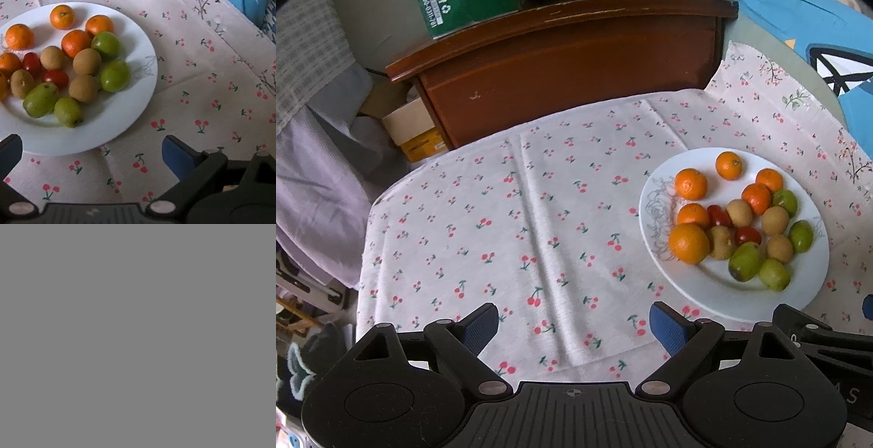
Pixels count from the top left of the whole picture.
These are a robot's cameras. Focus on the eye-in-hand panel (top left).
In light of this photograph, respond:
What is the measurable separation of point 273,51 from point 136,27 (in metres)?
0.160

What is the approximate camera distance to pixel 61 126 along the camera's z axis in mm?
213

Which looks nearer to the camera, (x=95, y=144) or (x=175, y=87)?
(x=95, y=144)

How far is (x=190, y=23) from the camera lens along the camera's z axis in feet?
0.861

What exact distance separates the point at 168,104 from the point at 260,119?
0.342 feet

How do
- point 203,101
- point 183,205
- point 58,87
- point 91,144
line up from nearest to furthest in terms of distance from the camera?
1. point 183,205
2. point 91,144
3. point 58,87
4. point 203,101

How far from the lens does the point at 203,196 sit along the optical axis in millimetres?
74

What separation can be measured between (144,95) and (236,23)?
119 millimetres

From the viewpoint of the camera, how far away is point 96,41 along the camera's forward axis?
23.4 cm

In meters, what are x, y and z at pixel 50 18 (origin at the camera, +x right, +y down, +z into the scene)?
(-0.104, -0.113, 0.260)

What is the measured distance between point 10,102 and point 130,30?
6.24 inches

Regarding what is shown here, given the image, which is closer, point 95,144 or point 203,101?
point 95,144

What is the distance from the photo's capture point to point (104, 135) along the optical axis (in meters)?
0.207

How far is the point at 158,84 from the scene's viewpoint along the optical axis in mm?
251

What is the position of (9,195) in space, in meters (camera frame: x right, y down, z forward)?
(-0.035, 0.025, 0.059)

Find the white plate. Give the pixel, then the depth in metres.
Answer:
(137,45), 0.263 metres

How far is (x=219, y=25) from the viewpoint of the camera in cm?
23.5

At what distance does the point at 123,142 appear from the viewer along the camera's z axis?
8.65 inches
